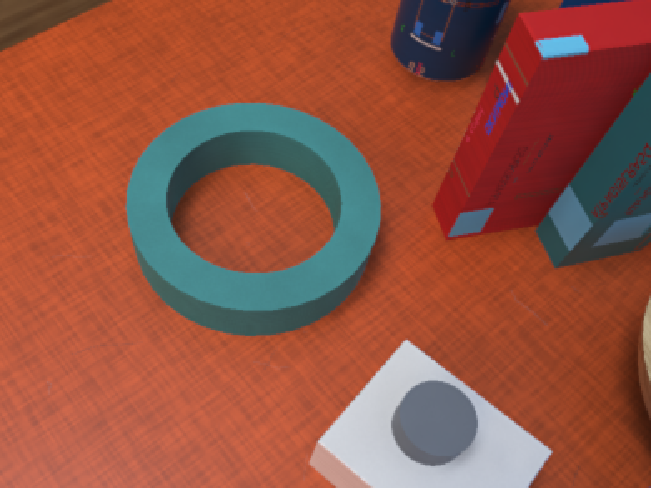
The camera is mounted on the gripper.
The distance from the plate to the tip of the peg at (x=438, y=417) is 1.3 cm.
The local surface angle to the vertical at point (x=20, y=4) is 0°.
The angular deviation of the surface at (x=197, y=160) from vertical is 0°.
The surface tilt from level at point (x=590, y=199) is 90°.
